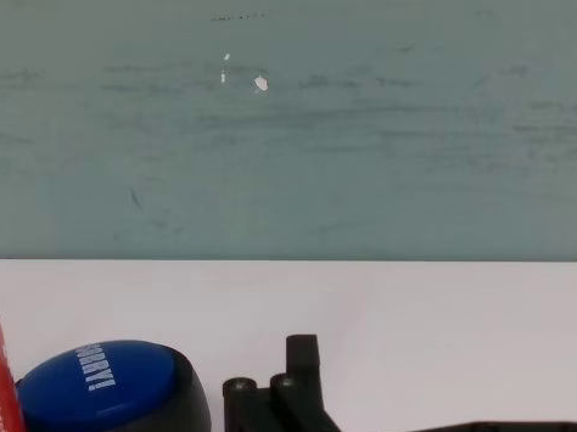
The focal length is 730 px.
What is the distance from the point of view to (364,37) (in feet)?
1.51

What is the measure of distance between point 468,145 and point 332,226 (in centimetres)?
10.5

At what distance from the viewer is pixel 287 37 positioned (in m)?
0.47

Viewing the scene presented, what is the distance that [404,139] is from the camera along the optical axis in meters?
0.47

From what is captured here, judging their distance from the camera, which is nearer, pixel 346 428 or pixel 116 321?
pixel 346 428

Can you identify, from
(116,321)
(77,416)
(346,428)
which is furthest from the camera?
(116,321)

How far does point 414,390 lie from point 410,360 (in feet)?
0.09

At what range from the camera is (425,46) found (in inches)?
17.82

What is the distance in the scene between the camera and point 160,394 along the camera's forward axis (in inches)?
11.46

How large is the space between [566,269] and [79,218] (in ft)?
1.13

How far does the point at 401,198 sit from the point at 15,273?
290mm

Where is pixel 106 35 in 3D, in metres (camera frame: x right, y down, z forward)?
(-0.123, -0.121, 0.504)

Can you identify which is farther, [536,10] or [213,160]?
[213,160]

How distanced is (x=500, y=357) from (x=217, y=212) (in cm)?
23.4

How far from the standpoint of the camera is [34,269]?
550mm

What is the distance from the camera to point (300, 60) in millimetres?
475

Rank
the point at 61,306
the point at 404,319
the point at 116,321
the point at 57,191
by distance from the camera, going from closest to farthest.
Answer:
the point at 404,319 < the point at 116,321 < the point at 61,306 < the point at 57,191

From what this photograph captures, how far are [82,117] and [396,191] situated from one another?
229 millimetres

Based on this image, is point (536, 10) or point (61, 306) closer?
point (536, 10)

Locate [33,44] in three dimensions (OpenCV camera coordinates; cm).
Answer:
(-17.8, -11.9, 52.0)

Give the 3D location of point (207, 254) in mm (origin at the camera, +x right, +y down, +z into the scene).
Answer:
(-59, 29, 537)

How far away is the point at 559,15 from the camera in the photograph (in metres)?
0.43

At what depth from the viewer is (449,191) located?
0.48 meters
